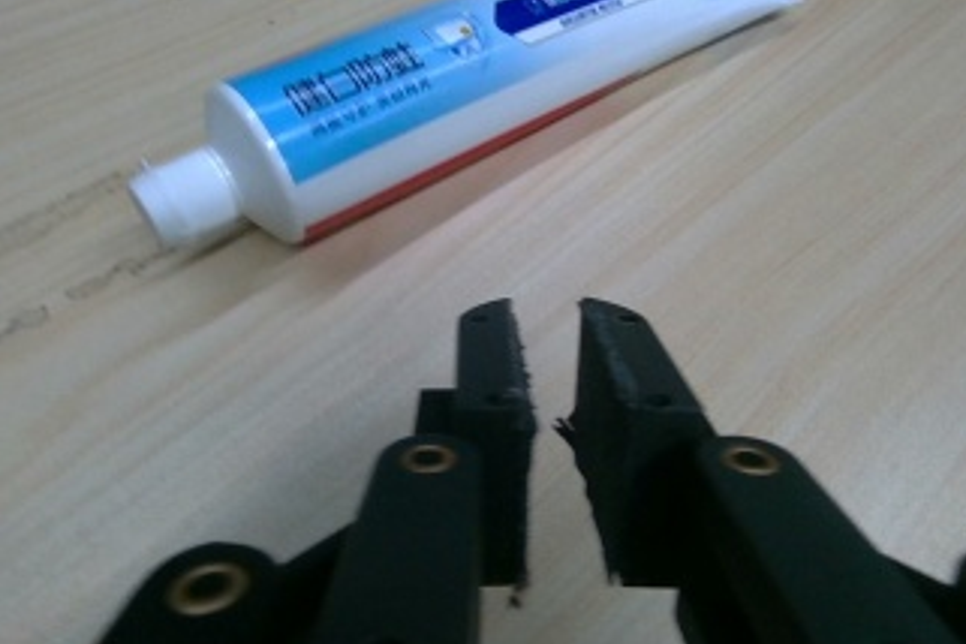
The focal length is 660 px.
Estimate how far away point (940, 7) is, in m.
0.23
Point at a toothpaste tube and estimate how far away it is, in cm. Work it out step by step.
Position in the image: (455, 85)
Endpoints: (424, 8), (492, 152)
Span in the image = sqrt((492 - 424)**2 + (152 - 8)**2) = 159 px
True span ~ 3.8 cm
Distance from the camera = focal length * true span / span in the image = 660 * 3.8 / 159 = 15.8 cm
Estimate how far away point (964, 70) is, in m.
0.22
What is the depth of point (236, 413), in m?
0.14
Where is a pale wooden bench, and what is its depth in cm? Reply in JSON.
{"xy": [907, 251], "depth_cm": 17.9}
